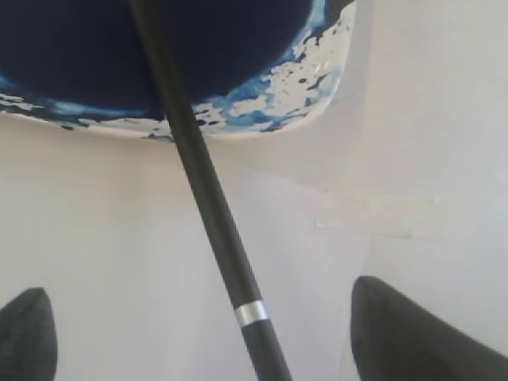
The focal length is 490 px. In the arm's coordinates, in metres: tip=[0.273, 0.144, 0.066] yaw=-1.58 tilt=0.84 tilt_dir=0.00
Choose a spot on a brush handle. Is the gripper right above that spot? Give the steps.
Brush handle: pixel (263, 344)
Where the gripper would land: (193, 365)
Offset right in the picture ≈ 0.020 m
Offset up in the picture ≈ 0.000 m
Picture right, in the arm's axes = (cos(yaw), sin(yaw)) = (cos(-1.58), sin(-1.58)) = (-0.009, -1.000)
Picture up, in the arm's axes = (-sin(yaw), cos(yaw)) = (1.000, -0.009)
Move = offset right × picture right + offset up × picture up = 0.020 × (-0.009, -1.000) + 0.000 × (1.000, -0.009) = (0.000, -0.020) m
New position = tip + move = (0.273, 0.144) + (0.000, -0.020) = (0.273, 0.124) m
Length of the move = √(0.000² + (-0.020)²) = 0.02000 m
Lined up (within 0.02 m)? 0.02000 ≥ 0.02, so no
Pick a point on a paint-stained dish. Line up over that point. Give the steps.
Paint-stained dish: pixel (41, 47)
Where the gripper would land: (193, 365)
Offset right in the picture ≈ -0.076 m
Offset up in the picture ≈ 0.147 m
Picture right, in the arm's axes = (cos(yaw), sin(yaw)) = (cos(-1.58), sin(-1.58)) = (-0.009, -1.000)
Picture up, in the arm's axes = (-sin(yaw), cos(yaw)) = (1.000, -0.009)
Move = offset right × picture right + offset up × picture up = -0.076 × (-0.009, -1.000) + 0.147 × (1.000, -0.009) = (0.148, 0.075) m
New position = tip + move = (0.273, 0.144) + (0.148, 0.075) = (0.421, 0.219) m
Length of the move = √(0.148² + 0.075²) = 0.166 m
Lined up before the move (within 0.02 m)? 0.166 ≥ 0.02, so no
